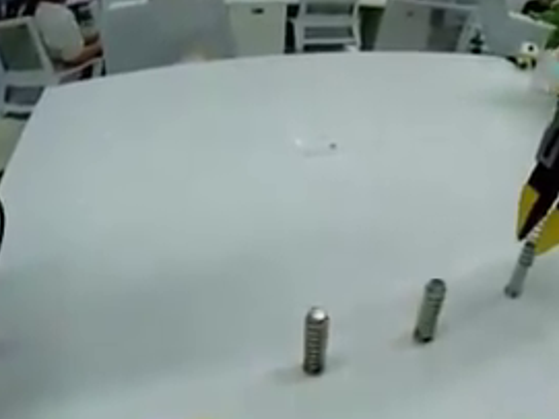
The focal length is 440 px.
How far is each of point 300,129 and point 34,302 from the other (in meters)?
0.473

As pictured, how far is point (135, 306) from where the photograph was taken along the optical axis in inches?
14.16

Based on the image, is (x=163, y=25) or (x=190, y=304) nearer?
(x=190, y=304)

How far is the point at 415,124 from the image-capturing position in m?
0.722

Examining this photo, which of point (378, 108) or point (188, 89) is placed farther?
point (188, 89)

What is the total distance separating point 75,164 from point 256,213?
12.38 inches

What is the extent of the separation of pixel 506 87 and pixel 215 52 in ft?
2.916

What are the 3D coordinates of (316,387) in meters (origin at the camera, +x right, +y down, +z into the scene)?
(0.023, 0.124, 0.289)

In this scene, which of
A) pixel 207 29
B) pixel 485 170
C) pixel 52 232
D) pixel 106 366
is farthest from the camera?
pixel 207 29

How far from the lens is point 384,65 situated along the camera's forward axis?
43.18 inches

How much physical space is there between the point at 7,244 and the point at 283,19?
2.808m

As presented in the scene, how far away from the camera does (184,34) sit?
1.278 m

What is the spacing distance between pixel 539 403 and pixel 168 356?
283 millimetres

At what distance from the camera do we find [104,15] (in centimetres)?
111.6

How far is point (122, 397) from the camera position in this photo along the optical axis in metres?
0.282

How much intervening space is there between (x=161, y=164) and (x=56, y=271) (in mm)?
233

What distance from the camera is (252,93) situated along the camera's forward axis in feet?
2.790

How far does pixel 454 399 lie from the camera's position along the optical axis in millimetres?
270

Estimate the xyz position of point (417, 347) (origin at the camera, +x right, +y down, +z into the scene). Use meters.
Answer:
(0.105, 0.108, 0.315)

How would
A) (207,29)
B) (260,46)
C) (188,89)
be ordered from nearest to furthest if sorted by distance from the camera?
(188,89) → (207,29) → (260,46)

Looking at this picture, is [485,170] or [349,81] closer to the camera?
[485,170]

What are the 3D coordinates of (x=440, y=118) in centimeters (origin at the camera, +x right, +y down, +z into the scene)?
(28.9, -17.1, 75.0)

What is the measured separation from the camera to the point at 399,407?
0.885 feet
